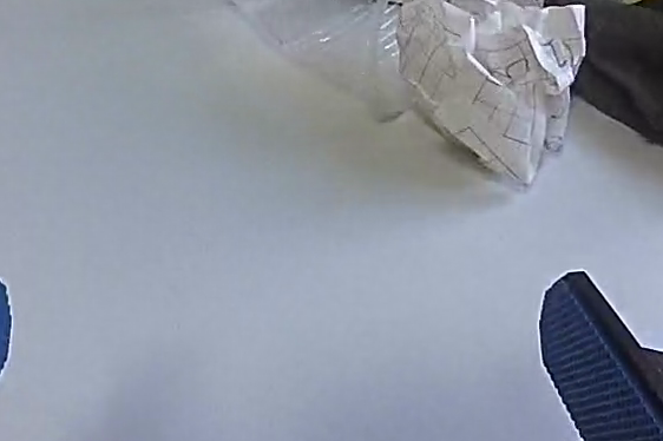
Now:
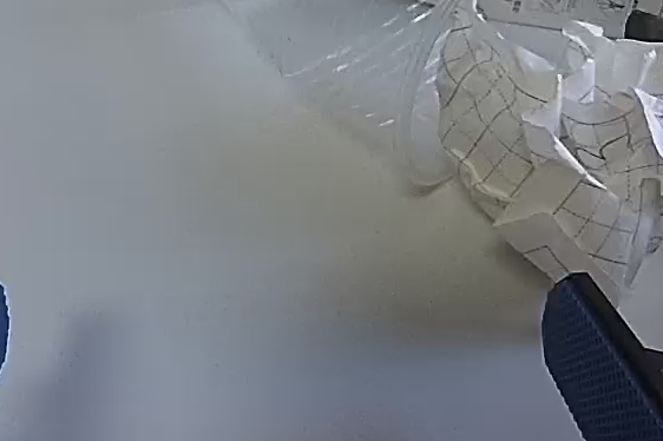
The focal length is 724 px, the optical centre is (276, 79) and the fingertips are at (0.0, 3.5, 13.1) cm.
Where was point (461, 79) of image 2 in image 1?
[412, 31]
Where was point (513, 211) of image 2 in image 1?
[446, 106]
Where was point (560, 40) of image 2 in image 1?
[477, 2]
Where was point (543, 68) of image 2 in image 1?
[460, 14]
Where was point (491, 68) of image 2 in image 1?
[430, 21]
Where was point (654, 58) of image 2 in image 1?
[547, 13]
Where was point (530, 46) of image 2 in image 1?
[449, 5]
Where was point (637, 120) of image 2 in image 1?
[526, 46]
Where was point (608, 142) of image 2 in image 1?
[510, 64]
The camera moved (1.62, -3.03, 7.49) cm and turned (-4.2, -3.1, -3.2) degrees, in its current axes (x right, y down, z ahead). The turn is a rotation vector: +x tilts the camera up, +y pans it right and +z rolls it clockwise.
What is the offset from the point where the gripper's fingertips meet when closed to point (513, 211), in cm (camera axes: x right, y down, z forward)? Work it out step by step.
In image 1: (446, 106)
Lens distortion: large, but it mostly cancels out here
With the camera's turn undone = (446, 106) rotated by (4.2, 3.1, 3.2) degrees = (487, 64)
Parallax in y = 64 - 211 = -147 px
Pixels from centre = 64 - 79 = -15 px
Depth = (focal length * move down - pixels from centre * move ahead) / parallax = (724 * (-3.03) - (-15) * 7.49) / (-147) = (-2193.72 - (-112.35)) / (-147) = -2081.37 / (-147) = 14.2 cm
Right of the camera: about 4.8 cm
Down from the camera: about 2.7 cm
Offset = (right, down, depth) - fingertips = (4.8, 2.7, 14.2) - (0.0, 3.5, 13.1) = (4.8, -0.8, 1.1) cm
Would the fingertips close on that exact spot? maybe
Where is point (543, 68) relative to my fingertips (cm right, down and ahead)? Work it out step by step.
In image 1: (460, 14)
Lens distortion: small
With the camera's turn undone = (460, 14) rotated by (4.2, 3.1, 3.2) degrees = (509, -30)
Parallax in y = -30 - 68 = -98 px
Pixels from centre = -30 - 79 = -109 px
Depth = (focal length * move down - pixels from centre * move ahead) / parallax = (724 * (-3.03) - (-109) * 7.49) / (-98) = (-2193.72 - (-816.41)) / (-98) = -1377.31 / (-98) = 14.1 cm
Right of the camera: about 5.4 cm
Down from the camera: about -0.2 cm
Offset = (right, down, depth) - fingertips = (5.4, -0.2, 14.1) - (0.0, 3.5, 13.1) = (5.4, -3.7, 1.0) cm
Would the fingertips close on that exact spot? no
